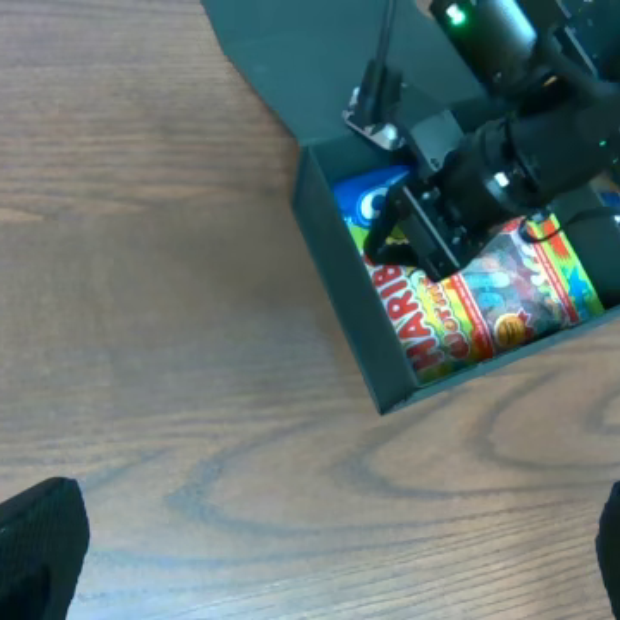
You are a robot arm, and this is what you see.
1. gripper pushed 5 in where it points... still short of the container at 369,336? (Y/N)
Y
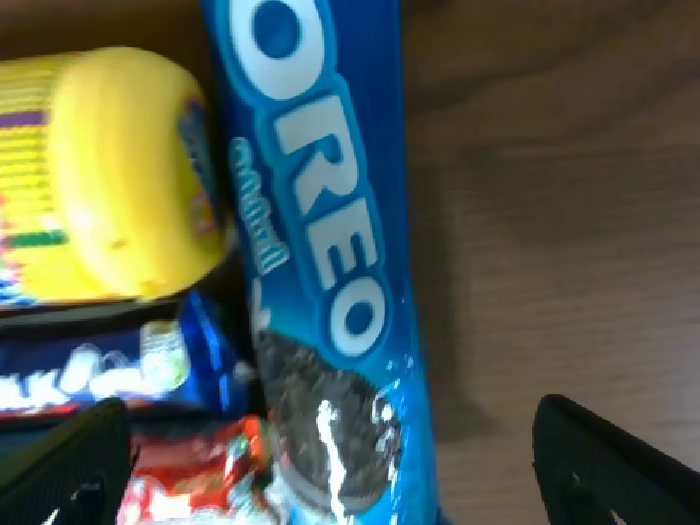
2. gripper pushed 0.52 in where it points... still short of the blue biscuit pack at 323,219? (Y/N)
Y
